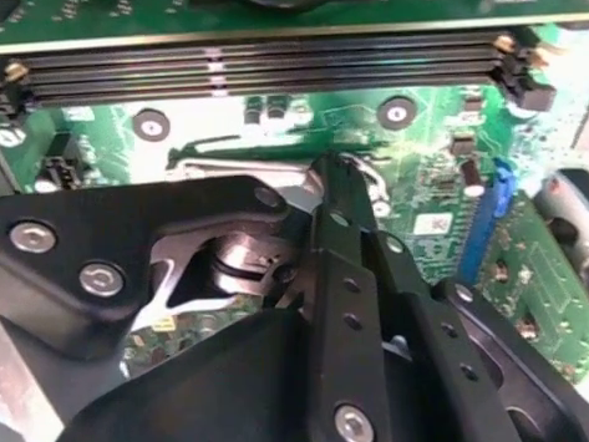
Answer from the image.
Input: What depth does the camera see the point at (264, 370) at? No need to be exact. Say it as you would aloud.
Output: Eight centimetres.
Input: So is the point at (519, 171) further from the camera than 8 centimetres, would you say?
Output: Yes.
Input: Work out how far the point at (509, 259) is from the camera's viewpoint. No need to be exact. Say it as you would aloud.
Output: Seventeen centimetres.
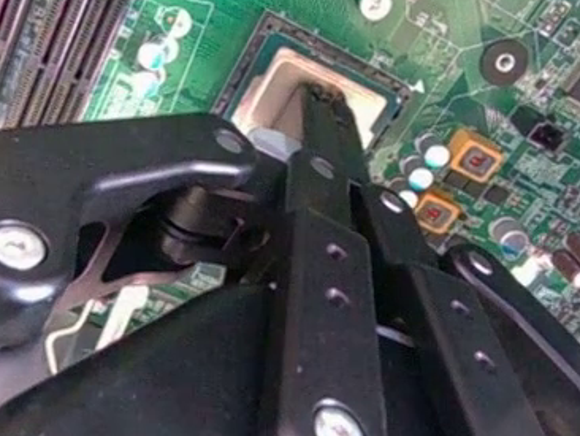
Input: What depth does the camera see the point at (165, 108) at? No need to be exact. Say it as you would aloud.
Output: Sixteen centimetres.
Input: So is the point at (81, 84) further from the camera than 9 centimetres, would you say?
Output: Yes.
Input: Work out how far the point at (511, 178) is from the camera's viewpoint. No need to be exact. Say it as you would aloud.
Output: Eighteen centimetres.
